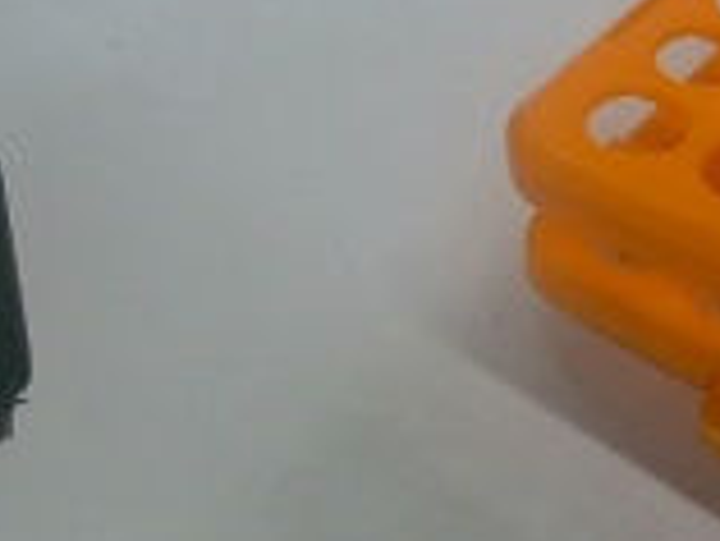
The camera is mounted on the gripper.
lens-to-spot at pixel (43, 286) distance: 0.233 meters
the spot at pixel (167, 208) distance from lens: 0.245 meters
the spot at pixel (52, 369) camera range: 0.216 meters
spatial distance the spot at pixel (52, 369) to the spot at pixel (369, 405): 0.069 meters
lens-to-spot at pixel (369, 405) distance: 0.197 meters
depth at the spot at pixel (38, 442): 0.203 meters
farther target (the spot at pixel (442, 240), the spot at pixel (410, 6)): The spot at pixel (410, 6)
